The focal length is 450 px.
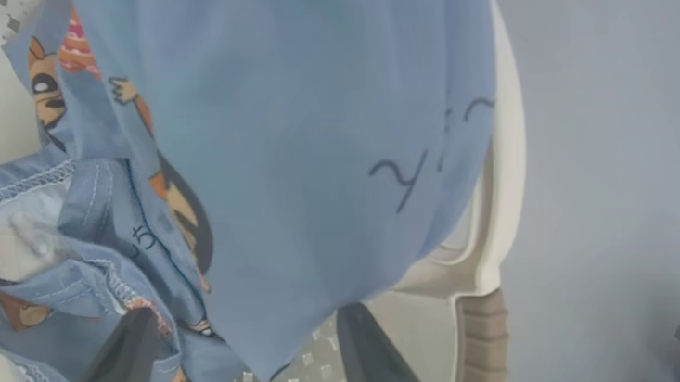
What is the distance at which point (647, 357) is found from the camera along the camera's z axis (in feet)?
1.32

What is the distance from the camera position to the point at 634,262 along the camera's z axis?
408mm

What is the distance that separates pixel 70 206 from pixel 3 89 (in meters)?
0.08

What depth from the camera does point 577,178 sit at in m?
0.39

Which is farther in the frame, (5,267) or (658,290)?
(658,290)

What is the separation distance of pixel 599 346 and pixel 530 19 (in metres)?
0.26

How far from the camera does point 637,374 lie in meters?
0.40

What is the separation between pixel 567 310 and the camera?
1.222 ft

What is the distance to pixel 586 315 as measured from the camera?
380 mm

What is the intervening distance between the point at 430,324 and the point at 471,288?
24 mm

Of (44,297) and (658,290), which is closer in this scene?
(44,297)

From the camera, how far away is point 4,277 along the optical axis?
0.15 meters

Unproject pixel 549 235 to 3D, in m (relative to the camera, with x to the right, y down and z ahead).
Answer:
(0.159, 0.036, 0.373)

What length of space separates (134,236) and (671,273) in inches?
17.72

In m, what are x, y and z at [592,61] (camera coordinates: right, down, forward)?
(0.197, -0.100, 0.410)

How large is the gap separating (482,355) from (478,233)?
0.04m

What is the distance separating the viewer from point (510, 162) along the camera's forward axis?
10.8 cm

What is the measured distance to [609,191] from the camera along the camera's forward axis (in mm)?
404

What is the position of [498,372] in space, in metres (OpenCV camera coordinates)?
(0.044, 0.051, 0.127)
